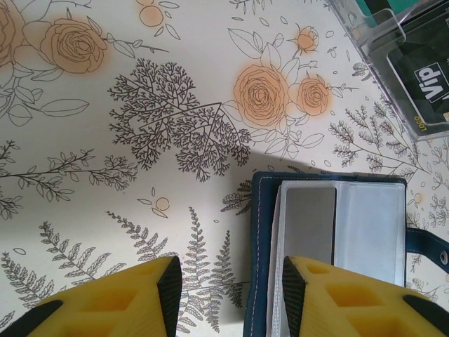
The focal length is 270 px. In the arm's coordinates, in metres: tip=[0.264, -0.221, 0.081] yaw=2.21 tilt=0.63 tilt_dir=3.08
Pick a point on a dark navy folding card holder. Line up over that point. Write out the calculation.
Dark navy folding card holder: pixel (261, 232)
Going straight down, the gripper lands at: (181, 232)
Error right in the picture ≈ 0.040 m
Error up in the picture ≈ 0.000 m
Picture right, in the arm's axes = (cos(yaw), sin(yaw)) = (cos(2.21), sin(2.21)) = (-0.597, 0.803)
Picture up, in the arm's axes = (-sin(yaw), cos(yaw)) = (-0.803, -0.597)
Move = error right × picture right + error up × picture up = 0.040 × (-0.597, 0.803) + 0.000 × (-0.803, -0.597) = (-0.024, 0.032) m
Goal = tip + move = (0.264, -0.221) + (-0.024, 0.032) = (0.240, -0.189) m
Length of the move = √((-0.024)² + 0.032²) = 0.040 m
Lined up already (within 0.02 m)? 0.040 ≥ 0.02, so no
